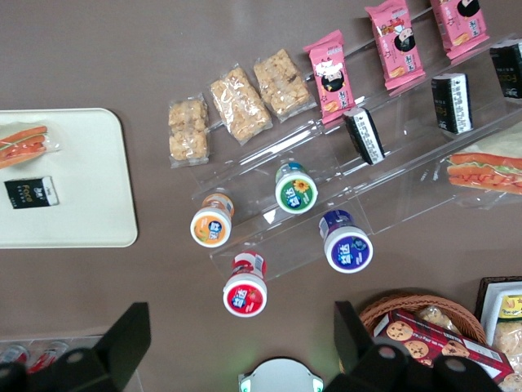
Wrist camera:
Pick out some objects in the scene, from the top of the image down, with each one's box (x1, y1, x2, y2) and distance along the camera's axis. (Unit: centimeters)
1. pink snack package: [365, 0, 425, 90]; 44.3 cm
2. pink snack package: [431, 0, 489, 60]; 44.1 cm
3. clear plastic display rack: [190, 9, 522, 280]; 47.0 cm
4. pink snack package: [303, 29, 355, 124]; 45.6 cm
5. packaged sandwich: [254, 49, 316, 122]; 49.2 cm
6. packaged sandwich: [210, 66, 272, 145]; 50.8 cm
7. black small box: [431, 74, 473, 134]; 40.2 cm
8. packaged sandwich: [168, 95, 209, 168]; 51.6 cm
9. white tray: [0, 108, 138, 248]; 58.3 cm
10. black small box: [343, 108, 385, 165]; 41.8 cm
11. packaged sandwich: [0, 122, 60, 169]; 52.0 cm
12. packaged sandwich: [447, 124, 522, 194]; 36.0 cm
13. black small box: [4, 176, 59, 209]; 56.5 cm
14. brown wicker basket: [360, 293, 486, 345]; 61.7 cm
15. red cookie box: [373, 310, 513, 383]; 57.6 cm

